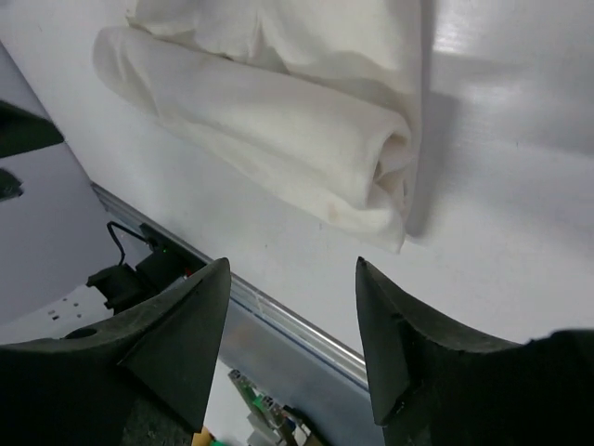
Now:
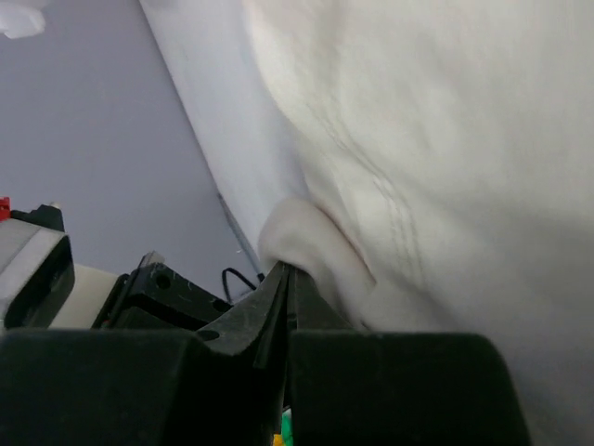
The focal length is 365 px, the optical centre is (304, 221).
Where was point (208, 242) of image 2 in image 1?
[91, 230]
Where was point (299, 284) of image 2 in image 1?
on the gripper
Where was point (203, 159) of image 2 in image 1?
[71, 149]
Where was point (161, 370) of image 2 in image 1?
on the gripper
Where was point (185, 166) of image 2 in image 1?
[54, 158]
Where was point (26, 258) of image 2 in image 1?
out of view
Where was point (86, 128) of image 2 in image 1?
out of view
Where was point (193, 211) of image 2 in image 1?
[71, 200]
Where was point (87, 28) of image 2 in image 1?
out of view
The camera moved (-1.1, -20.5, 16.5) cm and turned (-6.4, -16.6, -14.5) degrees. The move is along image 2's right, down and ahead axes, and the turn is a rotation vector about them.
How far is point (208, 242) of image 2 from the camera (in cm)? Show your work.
In image 1: (91, 230)
Lens distortion: small
With the camera's turn undone = (91, 230) rotated by (6.4, 16.6, 14.5) degrees = (222, 155)
Shift in y = 155 - 242 = -87 px
Pixels from centre = 155 - 221 = -66 px
Depth = (focal length * move down - pixels from centre * move ahead) / shift = (365 * (-20.5) - (-66) * 16.5) / (-87) = (-7482.5 - (-1089)) / (-87) = -6393.5 / (-87) = 73.5 cm
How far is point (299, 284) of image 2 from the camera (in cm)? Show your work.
In image 1: it moves with the camera, so can't triangulate
Estimated depth: about 11.1 cm
